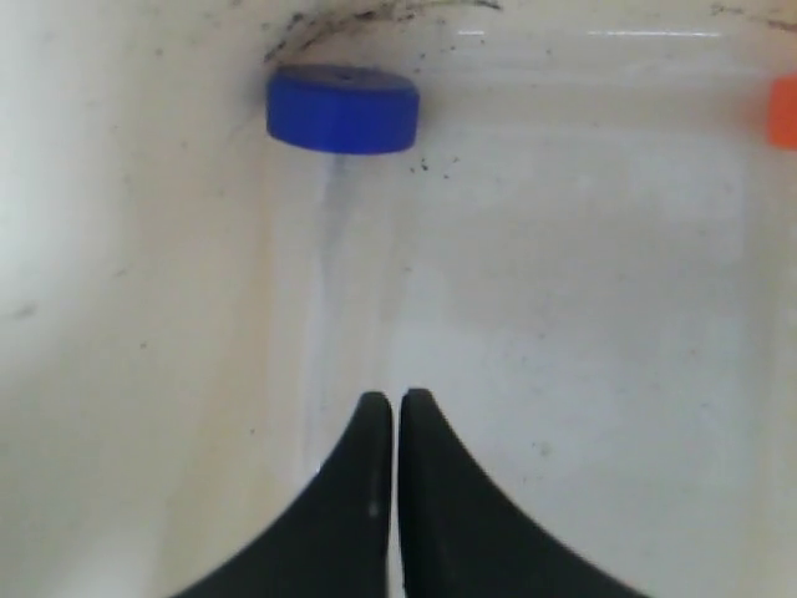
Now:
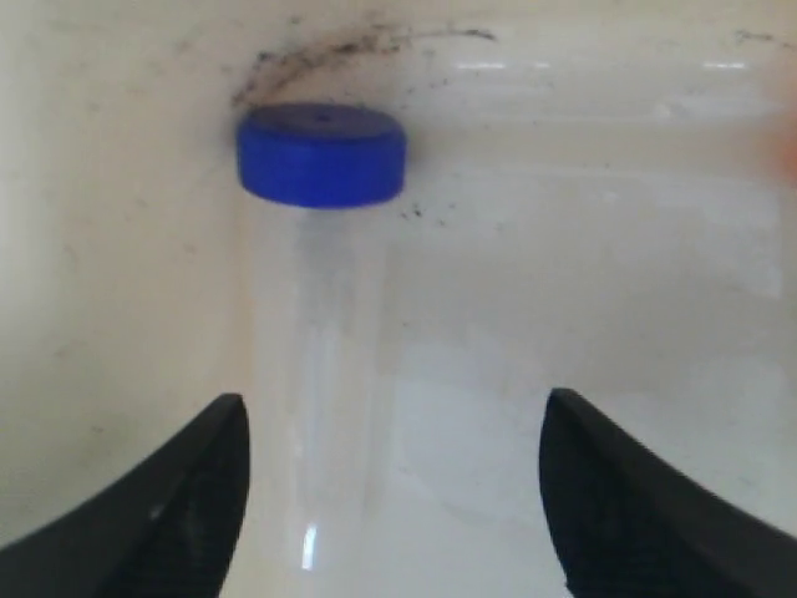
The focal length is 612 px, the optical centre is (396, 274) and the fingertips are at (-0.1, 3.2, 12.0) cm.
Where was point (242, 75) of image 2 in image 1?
[276, 33]
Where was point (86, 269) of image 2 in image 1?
[139, 200]
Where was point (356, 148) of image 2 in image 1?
[376, 100]
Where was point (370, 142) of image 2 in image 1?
[388, 96]
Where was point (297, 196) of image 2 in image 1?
[321, 140]
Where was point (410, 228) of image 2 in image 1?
[417, 181]
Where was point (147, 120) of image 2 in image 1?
[197, 67]
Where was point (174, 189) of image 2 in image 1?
[213, 134]
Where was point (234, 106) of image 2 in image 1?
[266, 63]
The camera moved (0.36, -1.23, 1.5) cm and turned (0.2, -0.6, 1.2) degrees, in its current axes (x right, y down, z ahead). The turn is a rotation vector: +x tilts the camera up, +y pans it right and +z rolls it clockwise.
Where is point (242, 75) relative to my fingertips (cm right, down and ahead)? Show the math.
Same point in image 1: (276, 33)
Lens distortion: small
Without the rotation = (276, 33) rotated by (-0.2, 0.6, -1.2) degrees = (278, 38)
Shift in y = 38 - 75 = -37 px
Pixels from centre = 38 - 274 = -236 px
Depth = (focal length * move down - pixels from centre * move ahead) / shift = (612 * (-1.23) - (-236) * 1.5) / (-37) = (-752.76 - (-354)) / (-37) = -398.76 / (-37) = 10.8 cm
Right of the camera = (x - centre x) * depth / focal length = (242 - 396) * 10.8 / 612 = -2.7 cm
Down from the camera = (y - centre y) * depth / focal length = (75 - 274) * 10.8 / 612 = -3.5 cm
From the fingertips = (right, down, depth) - fingertips = (-2.7, -3.5, 10.8) - (-0.1, 3.2, 12.0) = (-2.6, -6.7, -1.2) cm
Would closing now pinch that exact spot? no
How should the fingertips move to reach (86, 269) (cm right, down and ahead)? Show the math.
Same point in image 1: (139, 200)
Lens distortion: small
Without the rotation = (139, 200) rotated by (-0.2, 0.6, -1.2) degrees = (145, 208)
Shift in y = 208 - 269 = -61 px
Pixels from centre = 208 - 274 = -66 px
Depth = (focal length * move down - pixels from centre * move ahead) / shift = (612 * (-1.23) - (-66) * 1.5) / (-61) = (-752.76 - (-99)) / (-61) = -653.76 / (-61) = 10.7 cm
Right of the camera = (x - centre x) * depth / focal length = (86 - 396) * 10.7 / 612 = -5.4 cm
Down from the camera = (y - centre y) * depth / focal length = (269 - 274) * 10.7 / 612 = -0.1 cm
From the fingertips = (right, down, depth) - fingertips = (-5.4, -0.1, 10.7) - (-0.1, 3.2, 12.0) = (-5.3, -3.3, -1.3) cm
Would closing now pinch that exact spot? no
